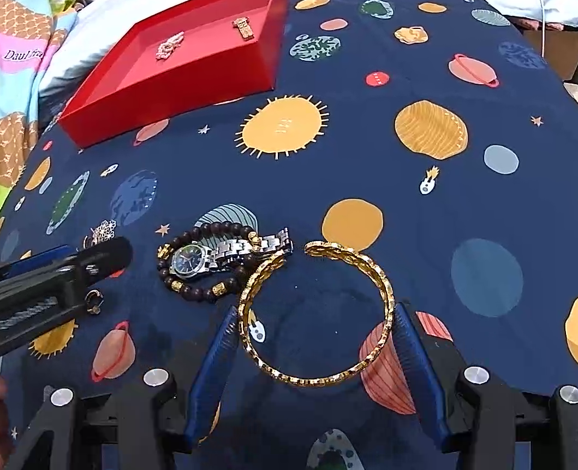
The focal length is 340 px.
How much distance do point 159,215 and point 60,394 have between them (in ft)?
0.600

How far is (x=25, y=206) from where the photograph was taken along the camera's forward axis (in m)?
0.320

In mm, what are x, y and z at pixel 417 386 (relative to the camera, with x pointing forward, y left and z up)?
(84, -35, -43)

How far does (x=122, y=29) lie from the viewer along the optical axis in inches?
17.89

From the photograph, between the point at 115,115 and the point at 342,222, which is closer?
the point at 342,222

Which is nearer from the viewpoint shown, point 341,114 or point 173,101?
point 341,114

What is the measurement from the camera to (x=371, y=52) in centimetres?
27.1

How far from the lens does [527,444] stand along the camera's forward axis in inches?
4.02

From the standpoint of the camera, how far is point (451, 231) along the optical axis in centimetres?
16.6

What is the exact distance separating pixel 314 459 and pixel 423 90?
25.2 cm

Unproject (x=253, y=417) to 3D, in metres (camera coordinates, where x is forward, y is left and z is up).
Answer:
(0.146, 0.019, -0.088)

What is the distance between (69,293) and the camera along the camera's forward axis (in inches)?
4.47

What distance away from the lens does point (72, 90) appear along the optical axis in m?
0.506

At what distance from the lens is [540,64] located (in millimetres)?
217

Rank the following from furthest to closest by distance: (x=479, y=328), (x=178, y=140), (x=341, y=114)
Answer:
1. (x=178, y=140)
2. (x=341, y=114)
3. (x=479, y=328)

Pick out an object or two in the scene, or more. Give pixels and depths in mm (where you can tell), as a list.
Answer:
- gold bangle [314,313]
- red tray [184,100]: 280 mm
- dark bead bracelet [192,292]
- silver watch [227,253]: 190 mm

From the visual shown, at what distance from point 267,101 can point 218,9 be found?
0.880ft

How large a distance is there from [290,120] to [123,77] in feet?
1.026
